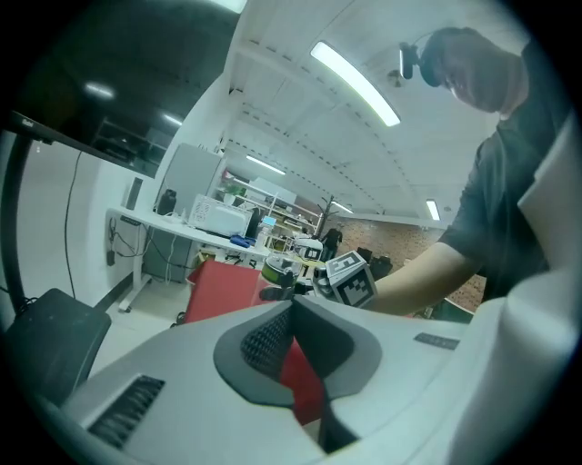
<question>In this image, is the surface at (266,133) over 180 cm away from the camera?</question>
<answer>Yep</answer>
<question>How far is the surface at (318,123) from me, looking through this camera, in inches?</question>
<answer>79.7</answer>
